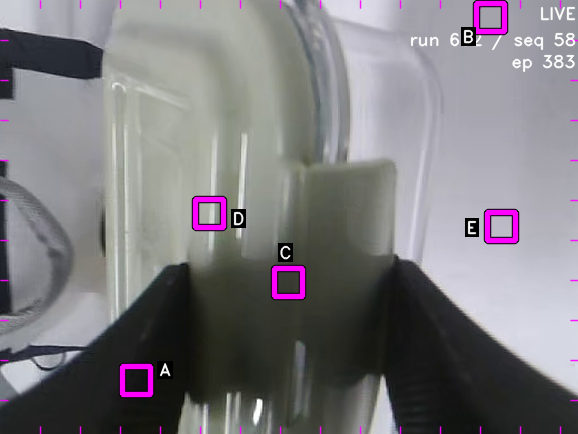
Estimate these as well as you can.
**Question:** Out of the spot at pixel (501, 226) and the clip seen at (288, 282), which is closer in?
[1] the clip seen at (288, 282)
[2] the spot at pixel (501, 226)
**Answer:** 1

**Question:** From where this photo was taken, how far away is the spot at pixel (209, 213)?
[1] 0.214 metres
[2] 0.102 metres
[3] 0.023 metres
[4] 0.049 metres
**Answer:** 2

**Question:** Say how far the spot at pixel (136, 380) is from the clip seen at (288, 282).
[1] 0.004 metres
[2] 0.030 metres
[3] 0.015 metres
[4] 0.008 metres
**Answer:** 2

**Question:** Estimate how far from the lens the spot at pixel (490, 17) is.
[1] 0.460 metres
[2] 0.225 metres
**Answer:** 2

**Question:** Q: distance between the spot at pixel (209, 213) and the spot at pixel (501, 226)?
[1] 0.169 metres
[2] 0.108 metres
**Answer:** 1

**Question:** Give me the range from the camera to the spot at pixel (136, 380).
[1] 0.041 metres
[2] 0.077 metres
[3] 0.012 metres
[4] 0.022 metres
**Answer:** 2

